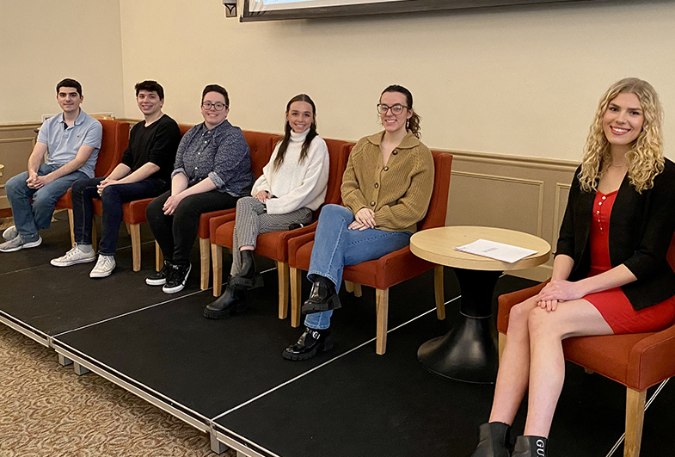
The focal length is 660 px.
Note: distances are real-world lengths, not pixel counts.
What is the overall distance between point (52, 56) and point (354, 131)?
326 cm

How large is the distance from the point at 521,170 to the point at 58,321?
2684mm

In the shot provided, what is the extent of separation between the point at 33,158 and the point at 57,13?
2.12 metres

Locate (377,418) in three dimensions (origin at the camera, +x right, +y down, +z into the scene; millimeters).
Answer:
(143, 683, 2374)

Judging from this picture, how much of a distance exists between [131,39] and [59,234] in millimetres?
2423

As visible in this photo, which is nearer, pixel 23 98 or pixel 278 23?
pixel 278 23

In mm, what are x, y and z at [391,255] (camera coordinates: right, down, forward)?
(242, 119, 2936)

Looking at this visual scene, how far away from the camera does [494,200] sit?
4093mm

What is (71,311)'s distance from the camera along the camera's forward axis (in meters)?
3.45

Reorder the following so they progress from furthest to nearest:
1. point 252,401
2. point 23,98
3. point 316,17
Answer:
1. point 23,98
2. point 316,17
3. point 252,401

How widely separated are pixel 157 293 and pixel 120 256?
906 mm

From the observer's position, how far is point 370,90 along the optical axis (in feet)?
15.1

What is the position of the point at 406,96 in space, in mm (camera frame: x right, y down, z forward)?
(329, -628, 3137)

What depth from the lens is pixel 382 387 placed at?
261cm

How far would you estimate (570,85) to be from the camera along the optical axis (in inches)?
144

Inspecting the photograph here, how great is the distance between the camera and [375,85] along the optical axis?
4.56 meters

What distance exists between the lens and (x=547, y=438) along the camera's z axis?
1.88 m

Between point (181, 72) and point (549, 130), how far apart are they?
3.60 m

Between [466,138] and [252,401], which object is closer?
[252,401]

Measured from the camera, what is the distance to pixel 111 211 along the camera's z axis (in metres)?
4.10

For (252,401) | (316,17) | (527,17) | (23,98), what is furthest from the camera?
(23,98)

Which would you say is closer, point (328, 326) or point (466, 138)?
point (328, 326)

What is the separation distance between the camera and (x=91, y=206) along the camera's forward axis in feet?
14.2
